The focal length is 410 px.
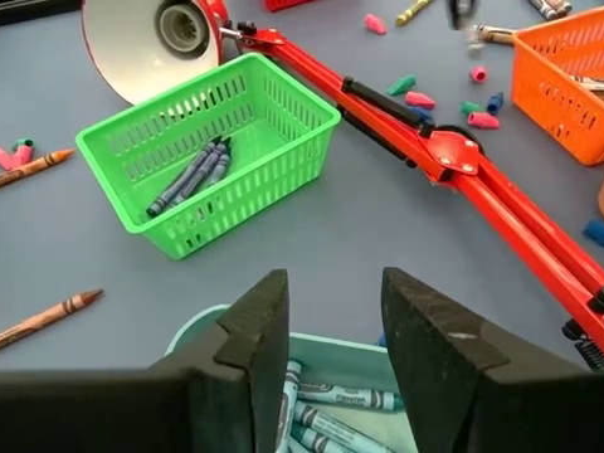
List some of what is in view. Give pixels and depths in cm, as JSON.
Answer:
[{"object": "green basket", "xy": [210, 156], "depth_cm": 32.4}, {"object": "teal basket", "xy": [322, 403], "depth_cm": 21.4}]

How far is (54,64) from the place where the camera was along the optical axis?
1.483 ft

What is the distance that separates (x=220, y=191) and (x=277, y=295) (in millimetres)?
167

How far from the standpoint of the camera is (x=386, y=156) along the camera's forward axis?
1.059 feet

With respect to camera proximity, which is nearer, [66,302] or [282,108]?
[66,302]

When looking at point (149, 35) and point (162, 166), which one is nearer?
point (162, 166)

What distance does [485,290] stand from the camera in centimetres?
24.9

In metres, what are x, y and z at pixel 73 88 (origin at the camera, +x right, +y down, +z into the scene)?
(-0.237, -0.143, 0.418)

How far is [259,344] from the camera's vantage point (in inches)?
2.62

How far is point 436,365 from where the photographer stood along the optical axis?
0.075m

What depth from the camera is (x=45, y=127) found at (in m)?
0.382

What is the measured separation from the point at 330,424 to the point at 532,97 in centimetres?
28.4

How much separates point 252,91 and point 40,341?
23.7cm

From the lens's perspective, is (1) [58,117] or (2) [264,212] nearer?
(2) [264,212]

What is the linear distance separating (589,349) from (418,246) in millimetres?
110

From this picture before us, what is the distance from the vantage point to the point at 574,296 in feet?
0.623

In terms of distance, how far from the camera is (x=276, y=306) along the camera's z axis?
8.2cm

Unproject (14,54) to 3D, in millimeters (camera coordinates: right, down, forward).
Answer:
(-339, -203, 475)
